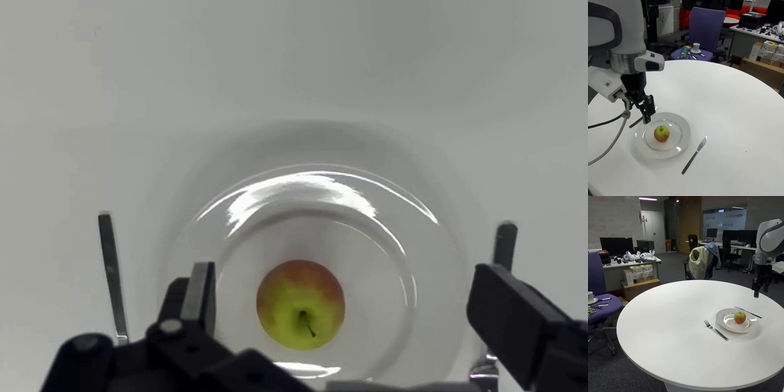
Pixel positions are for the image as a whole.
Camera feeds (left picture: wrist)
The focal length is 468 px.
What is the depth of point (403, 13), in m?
0.35
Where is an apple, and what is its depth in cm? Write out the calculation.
Pixel: (300, 304)
Edges: (290, 261), (310, 350)
Size in pixels = √((310 - 290)² + (350 - 261)²) = 91 px
Actual size ≈ 6.6 cm
Depth = focal length · actual size / size in pixels = 468 · 6.6 / 91 = 33.9 cm
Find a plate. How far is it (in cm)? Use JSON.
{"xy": [371, 297], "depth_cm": 39.8}
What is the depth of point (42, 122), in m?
0.38
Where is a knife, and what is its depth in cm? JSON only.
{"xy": [111, 271], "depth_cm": 40.6}
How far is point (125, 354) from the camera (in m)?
0.11
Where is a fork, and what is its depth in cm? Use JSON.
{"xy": [504, 245], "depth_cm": 38.9}
